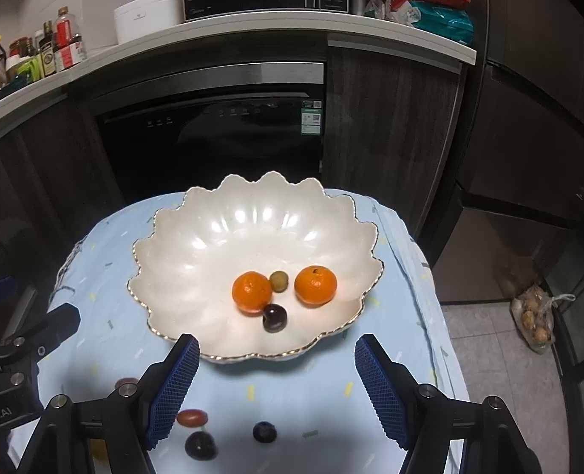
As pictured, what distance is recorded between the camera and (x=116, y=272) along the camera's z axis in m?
0.325

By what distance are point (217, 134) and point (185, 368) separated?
1.922 feet

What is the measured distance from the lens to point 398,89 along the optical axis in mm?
486

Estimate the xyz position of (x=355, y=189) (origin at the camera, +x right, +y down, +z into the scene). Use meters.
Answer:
(0.170, -0.128, 0.677)

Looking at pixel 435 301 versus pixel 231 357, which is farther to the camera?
pixel 435 301

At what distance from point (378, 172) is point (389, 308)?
44.4cm

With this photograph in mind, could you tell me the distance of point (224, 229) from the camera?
14.66 inches

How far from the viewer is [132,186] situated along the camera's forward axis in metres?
0.662

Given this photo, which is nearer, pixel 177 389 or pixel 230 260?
pixel 177 389

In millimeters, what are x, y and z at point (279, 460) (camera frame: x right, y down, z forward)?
(-8, 195, 168)

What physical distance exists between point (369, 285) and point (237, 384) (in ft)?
0.539

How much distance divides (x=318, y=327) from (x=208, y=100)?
1.735ft

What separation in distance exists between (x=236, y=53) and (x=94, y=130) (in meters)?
0.435

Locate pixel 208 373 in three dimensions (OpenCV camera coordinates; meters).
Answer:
(-0.085, 0.139, 0.230)

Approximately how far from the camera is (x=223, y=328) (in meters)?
0.264

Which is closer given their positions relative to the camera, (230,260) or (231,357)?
(231,357)

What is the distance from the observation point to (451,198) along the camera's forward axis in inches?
23.41

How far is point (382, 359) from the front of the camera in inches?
3.50

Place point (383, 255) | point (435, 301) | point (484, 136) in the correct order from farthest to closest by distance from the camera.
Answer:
point (484, 136) > point (383, 255) > point (435, 301)

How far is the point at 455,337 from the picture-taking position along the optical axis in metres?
0.744

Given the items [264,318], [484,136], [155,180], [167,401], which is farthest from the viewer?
[155,180]

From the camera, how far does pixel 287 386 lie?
0.736 ft

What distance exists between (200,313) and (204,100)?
0.476 m
